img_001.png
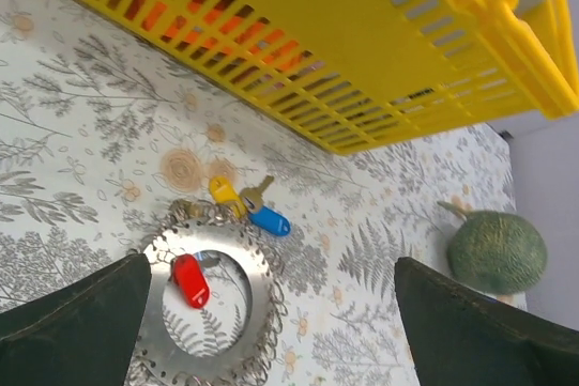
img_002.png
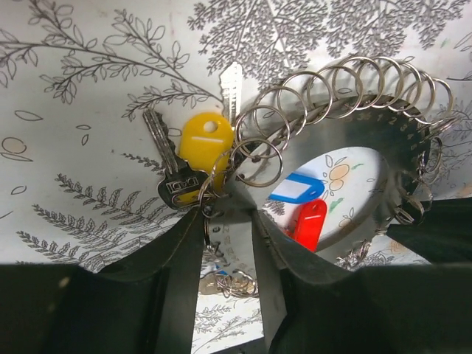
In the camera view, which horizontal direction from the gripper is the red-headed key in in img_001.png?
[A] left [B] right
A
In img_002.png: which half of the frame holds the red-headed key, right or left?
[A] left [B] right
B
